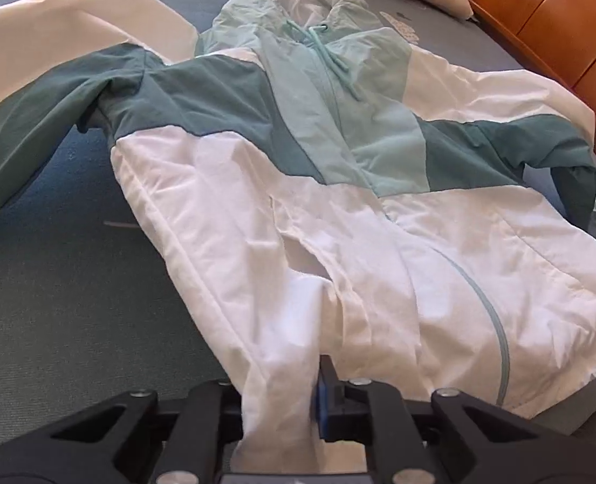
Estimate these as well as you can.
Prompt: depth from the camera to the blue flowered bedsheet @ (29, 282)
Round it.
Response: 22 centimeters

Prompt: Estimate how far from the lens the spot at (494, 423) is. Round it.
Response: 8 centimeters

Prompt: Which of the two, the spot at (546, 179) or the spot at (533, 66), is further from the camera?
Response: the spot at (533, 66)

